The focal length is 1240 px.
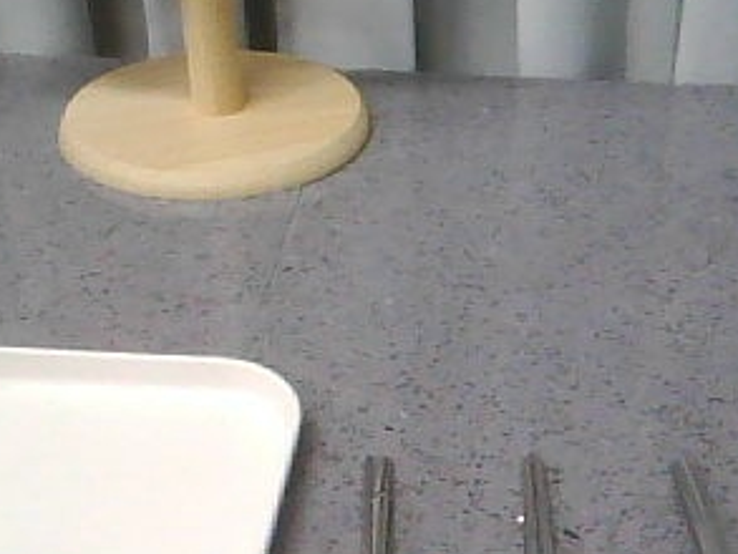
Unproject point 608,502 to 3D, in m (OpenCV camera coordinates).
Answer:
(0.078, 0.073, 0.396)

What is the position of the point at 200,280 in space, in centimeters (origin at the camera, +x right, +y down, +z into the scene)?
(-6.8, 0.2, 51.1)

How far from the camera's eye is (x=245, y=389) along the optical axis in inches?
17.25

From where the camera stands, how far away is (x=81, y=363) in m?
0.447

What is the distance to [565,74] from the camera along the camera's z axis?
2.234 ft

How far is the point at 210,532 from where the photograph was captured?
38.7cm

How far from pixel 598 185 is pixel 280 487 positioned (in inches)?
10.11

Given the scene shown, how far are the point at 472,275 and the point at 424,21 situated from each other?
223 millimetres

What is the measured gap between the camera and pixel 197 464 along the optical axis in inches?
16.29

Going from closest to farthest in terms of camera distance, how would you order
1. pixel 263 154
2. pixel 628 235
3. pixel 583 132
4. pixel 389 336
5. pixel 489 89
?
pixel 389 336 → pixel 628 235 → pixel 263 154 → pixel 583 132 → pixel 489 89

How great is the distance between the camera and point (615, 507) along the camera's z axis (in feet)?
1.293

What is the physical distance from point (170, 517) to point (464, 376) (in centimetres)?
12.1

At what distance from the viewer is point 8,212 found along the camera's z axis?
21.93 inches

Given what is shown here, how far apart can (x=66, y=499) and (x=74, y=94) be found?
0.311m

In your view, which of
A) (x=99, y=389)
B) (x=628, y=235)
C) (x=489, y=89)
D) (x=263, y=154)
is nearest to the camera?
(x=99, y=389)

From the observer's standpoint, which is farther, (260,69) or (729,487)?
(260,69)

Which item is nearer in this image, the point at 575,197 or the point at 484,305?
the point at 484,305

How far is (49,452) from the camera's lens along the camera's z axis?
0.420m

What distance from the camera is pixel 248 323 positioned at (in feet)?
1.590

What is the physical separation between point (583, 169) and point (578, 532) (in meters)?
0.246

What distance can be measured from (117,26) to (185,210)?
0.664 feet

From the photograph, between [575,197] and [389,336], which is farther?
[575,197]

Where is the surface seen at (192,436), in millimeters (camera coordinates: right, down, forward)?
(-59, 54, 426)
